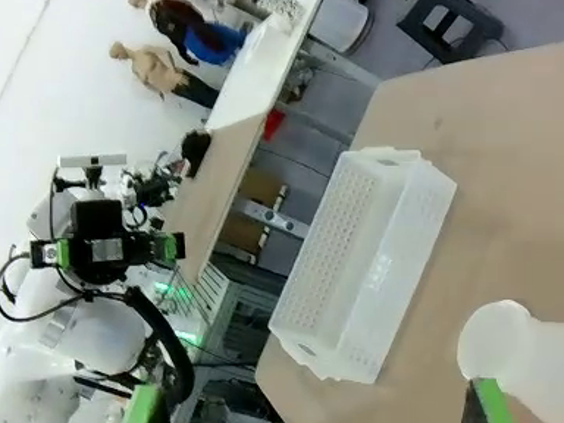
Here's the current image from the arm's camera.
Next: the spot at pixel (12, 193) or the spot at pixel (510, 172), which is closer to the camera? Answer: spot at pixel (510, 172)
Guess how far the spot at pixel (238, 326) is from the lens. (Unit: centimetres) Just the number. Answer: 260
Distance, the spot at pixel (12, 193) to the spot at pixel (320, 163)? (Unit: centimetres) Just the number. Answer: 230
depth from camera for the spot at pixel (232, 88)
(Unit: centimetres) Just the number. Answer: 250
Relative to the camera, is the spot at pixel (362, 125) farther off than the spot at pixel (370, 41)? (Y/N) Answer: N
Give me the range from the camera to the spot at pixel (320, 163). (Unit: centimetres) Just the number. Answer: 345
